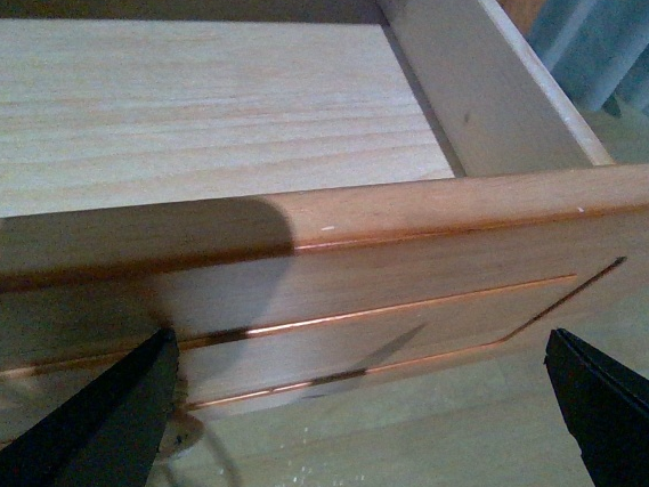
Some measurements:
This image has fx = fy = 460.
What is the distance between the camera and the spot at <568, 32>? 26.4 in
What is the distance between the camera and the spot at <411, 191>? 3.7 in
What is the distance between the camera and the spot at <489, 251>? 4.1 in
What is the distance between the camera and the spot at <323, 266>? 3.5 in
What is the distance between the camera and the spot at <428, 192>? 3.7 in
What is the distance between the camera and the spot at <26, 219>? 3.0 in
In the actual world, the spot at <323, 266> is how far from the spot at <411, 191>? 0.9 in
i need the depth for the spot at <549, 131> 7.2 in
